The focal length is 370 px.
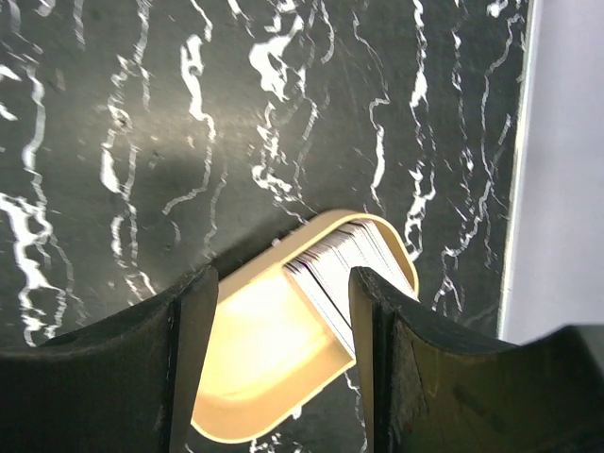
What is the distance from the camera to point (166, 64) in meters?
0.237

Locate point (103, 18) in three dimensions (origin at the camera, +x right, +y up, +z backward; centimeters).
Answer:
(-12.0, 12.8, -22.2)

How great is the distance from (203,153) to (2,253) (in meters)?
0.138

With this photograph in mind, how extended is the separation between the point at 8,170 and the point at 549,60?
0.440 m

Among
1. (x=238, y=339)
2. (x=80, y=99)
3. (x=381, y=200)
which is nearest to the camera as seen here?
(x=80, y=99)

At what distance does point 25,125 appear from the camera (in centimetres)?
21.8

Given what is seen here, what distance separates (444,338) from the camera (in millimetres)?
72

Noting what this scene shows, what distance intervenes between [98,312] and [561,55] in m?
0.442

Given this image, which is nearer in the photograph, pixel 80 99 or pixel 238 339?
pixel 80 99

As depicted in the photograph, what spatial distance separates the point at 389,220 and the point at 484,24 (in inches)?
7.28

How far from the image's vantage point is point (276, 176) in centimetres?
27.5

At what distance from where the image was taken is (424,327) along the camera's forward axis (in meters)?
0.079

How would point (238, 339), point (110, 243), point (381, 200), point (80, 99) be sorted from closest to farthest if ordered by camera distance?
point (80, 99)
point (110, 243)
point (238, 339)
point (381, 200)

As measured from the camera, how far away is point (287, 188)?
0.916 ft

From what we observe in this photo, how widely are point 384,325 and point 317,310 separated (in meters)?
0.153

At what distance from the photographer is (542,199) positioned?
36.9 centimetres

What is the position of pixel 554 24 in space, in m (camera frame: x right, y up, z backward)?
(0.229, 0.187, -0.334)

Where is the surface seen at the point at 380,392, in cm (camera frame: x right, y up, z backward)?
(2.0, -4.0, -9.2)

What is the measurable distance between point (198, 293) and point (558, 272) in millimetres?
382

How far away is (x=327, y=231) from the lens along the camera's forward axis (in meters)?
0.249

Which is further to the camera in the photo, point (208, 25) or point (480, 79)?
point (480, 79)

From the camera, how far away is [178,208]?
256mm

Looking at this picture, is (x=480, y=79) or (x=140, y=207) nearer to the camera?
(x=140, y=207)
